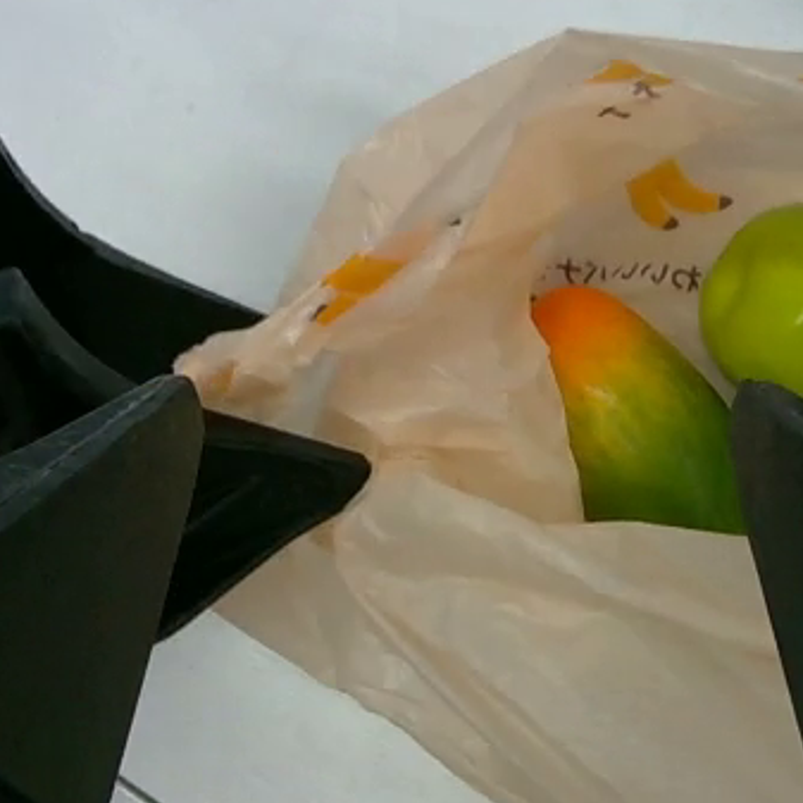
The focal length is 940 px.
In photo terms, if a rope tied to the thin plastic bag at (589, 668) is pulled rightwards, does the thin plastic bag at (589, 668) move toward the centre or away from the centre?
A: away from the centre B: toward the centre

A

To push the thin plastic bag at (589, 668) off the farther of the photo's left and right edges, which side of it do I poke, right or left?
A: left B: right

B

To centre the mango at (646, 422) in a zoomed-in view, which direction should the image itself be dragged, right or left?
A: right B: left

B

